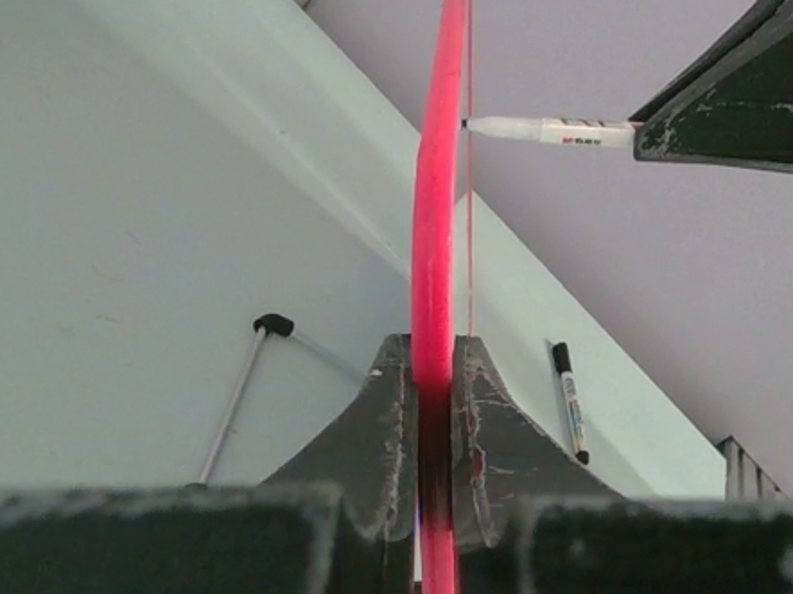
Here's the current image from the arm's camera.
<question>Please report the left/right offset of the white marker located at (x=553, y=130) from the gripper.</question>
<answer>4.3 centimeters to the right, more or less.</answer>
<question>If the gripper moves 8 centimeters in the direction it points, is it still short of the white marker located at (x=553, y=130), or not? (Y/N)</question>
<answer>Y</answer>
